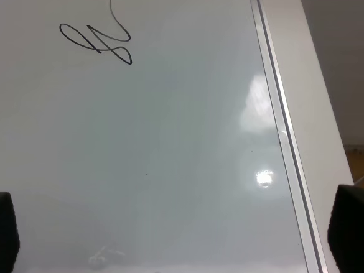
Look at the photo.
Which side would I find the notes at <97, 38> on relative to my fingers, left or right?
left
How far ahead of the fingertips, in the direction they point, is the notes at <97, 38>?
15.9 in
